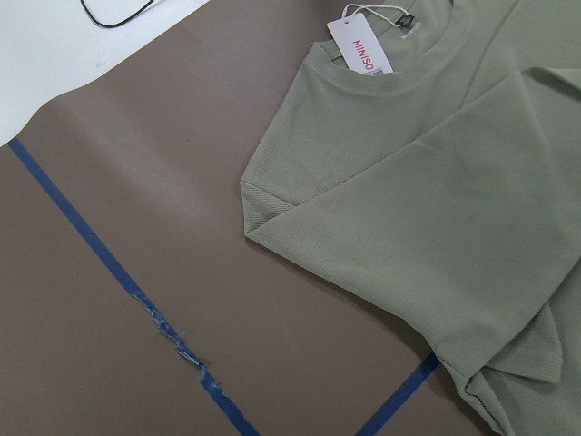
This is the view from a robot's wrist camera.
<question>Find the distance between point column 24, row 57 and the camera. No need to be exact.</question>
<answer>Approx. 56 cm.</answer>
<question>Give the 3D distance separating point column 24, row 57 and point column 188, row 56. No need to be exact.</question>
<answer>Approx. 29 cm.</answer>
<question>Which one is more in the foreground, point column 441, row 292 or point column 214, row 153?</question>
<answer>Point column 441, row 292.</answer>
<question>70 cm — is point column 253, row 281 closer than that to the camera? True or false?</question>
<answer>True.</answer>
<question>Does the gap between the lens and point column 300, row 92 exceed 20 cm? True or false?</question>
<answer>True.</answer>
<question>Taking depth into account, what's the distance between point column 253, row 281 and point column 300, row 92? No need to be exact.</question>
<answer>Approx. 19 cm.</answer>
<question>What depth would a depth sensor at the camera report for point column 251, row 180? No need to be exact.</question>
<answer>Approx. 38 cm.</answer>
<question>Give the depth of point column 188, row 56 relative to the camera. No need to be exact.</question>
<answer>Approx. 43 cm.</answer>
